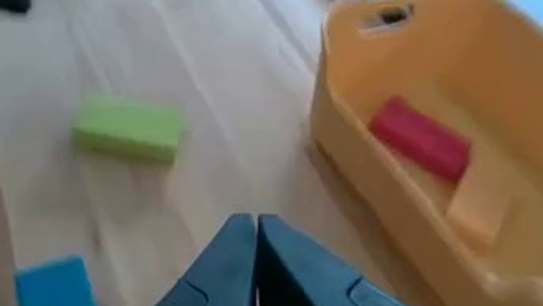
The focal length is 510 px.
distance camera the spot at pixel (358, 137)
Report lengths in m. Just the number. 0.29
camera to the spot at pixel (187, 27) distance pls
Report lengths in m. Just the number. 0.39
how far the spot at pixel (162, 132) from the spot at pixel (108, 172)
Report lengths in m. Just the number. 0.04
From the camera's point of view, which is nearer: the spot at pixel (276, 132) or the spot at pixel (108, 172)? spot at pixel (108, 172)
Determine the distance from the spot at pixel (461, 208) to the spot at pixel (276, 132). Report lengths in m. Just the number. 0.12
